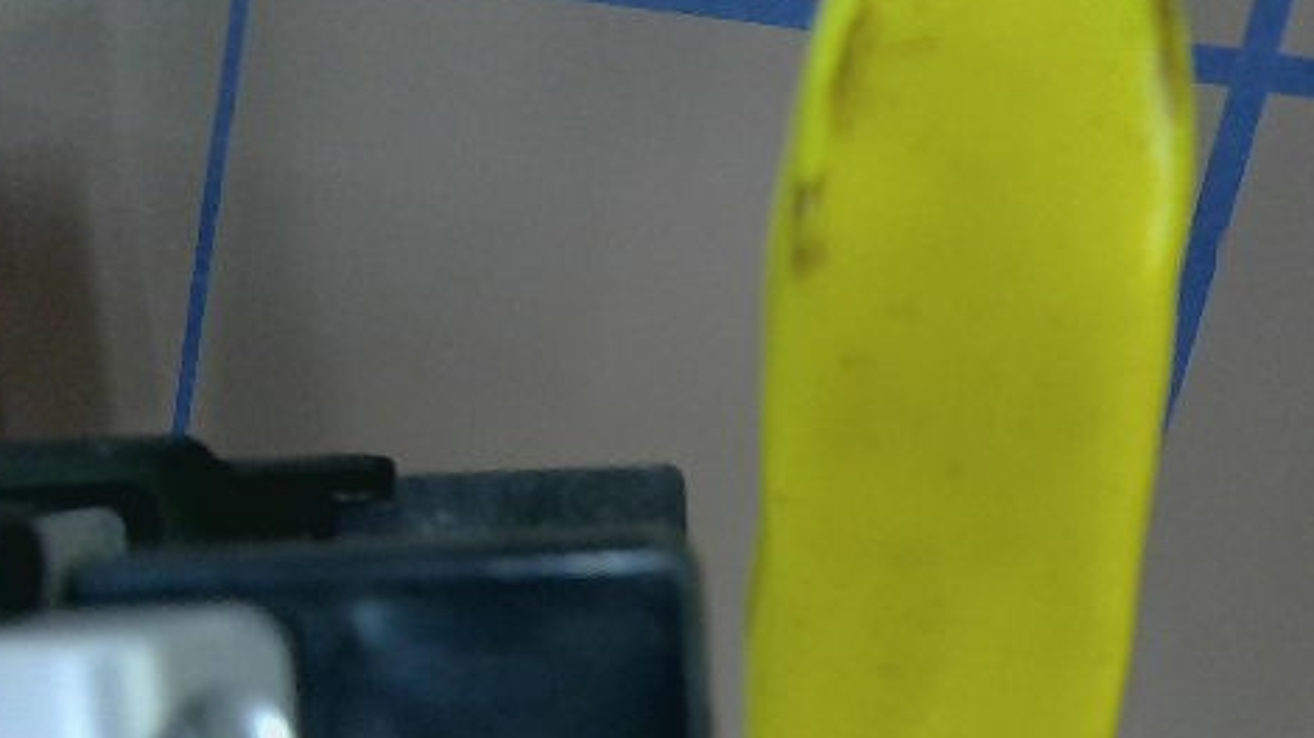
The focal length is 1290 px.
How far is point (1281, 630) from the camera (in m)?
0.355
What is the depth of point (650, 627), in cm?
9.2
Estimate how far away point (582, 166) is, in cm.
45.0
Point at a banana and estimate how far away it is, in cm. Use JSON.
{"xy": [979, 213], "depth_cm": 9.4}
